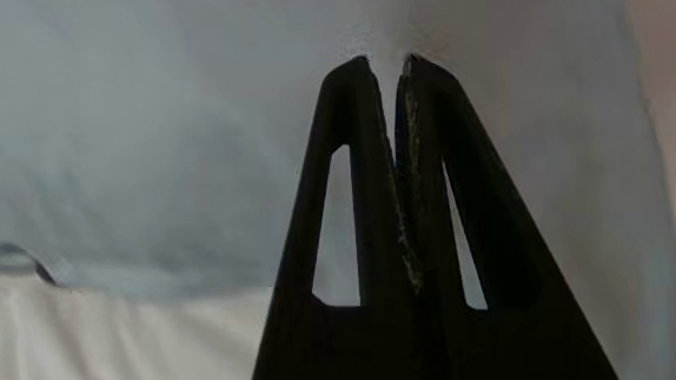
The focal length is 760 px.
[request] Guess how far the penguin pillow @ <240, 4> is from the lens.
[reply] 19.0 centimeters
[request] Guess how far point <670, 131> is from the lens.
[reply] 27.8 centimeters
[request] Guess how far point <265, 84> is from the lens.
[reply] 18.0 centimeters
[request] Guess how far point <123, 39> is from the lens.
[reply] 20.6 centimeters
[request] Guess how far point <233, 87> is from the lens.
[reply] 18.4 centimeters
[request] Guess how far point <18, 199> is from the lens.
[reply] 26.8 centimeters
